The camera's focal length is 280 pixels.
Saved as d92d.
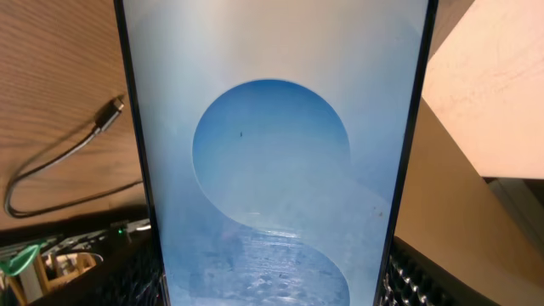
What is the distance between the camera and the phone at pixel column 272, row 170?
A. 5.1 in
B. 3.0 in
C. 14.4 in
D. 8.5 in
B. 3.0 in
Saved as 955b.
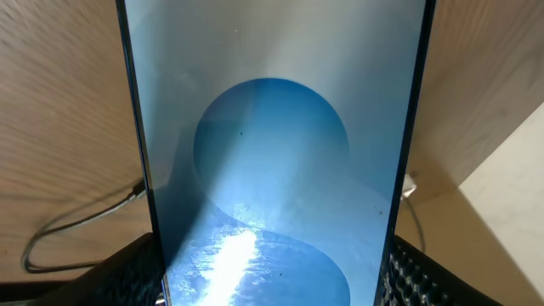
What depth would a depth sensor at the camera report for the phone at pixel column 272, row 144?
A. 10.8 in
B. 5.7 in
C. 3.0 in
C. 3.0 in
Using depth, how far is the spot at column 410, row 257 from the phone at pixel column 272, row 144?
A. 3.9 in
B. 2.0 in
B. 2.0 in
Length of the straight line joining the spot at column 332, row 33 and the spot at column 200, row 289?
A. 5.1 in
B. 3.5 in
B. 3.5 in
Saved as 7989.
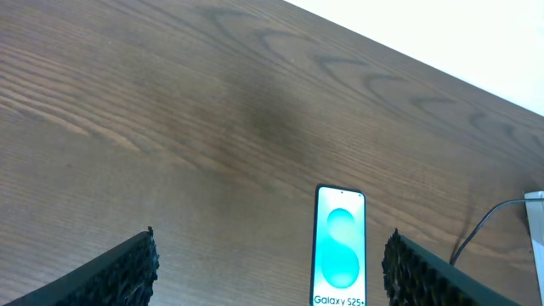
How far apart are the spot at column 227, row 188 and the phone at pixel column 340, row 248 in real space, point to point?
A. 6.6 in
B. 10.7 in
A. 6.6 in
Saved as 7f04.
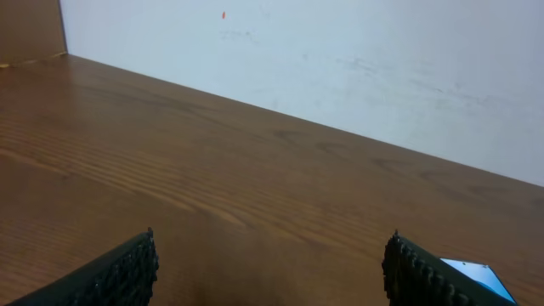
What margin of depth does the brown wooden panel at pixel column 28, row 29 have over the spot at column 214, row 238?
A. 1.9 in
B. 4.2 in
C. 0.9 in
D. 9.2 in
D. 9.2 in
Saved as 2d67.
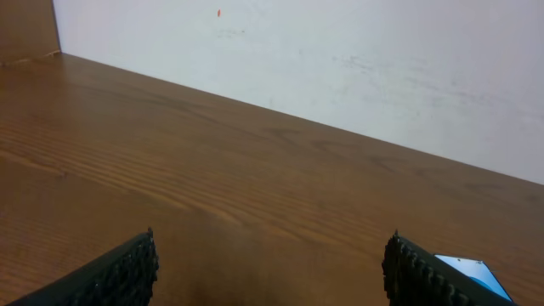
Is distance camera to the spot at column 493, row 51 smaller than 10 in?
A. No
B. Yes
A. No
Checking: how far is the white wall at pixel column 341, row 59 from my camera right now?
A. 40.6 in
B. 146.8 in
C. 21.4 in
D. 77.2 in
C. 21.4 in
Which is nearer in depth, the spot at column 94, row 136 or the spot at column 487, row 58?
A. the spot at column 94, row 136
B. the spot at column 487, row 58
A. the spot at column 94, row 136
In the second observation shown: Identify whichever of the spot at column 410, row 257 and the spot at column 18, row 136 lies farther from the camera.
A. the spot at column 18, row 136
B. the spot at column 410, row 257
A. the spot at column 18, row 136
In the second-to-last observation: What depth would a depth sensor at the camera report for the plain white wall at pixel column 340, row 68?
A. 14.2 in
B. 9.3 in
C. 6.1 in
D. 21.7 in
D. 21.7 in
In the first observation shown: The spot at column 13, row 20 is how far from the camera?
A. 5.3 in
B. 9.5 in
A. 5.3 in
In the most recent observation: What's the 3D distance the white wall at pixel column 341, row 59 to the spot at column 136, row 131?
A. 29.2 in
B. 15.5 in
B. 15.5 in
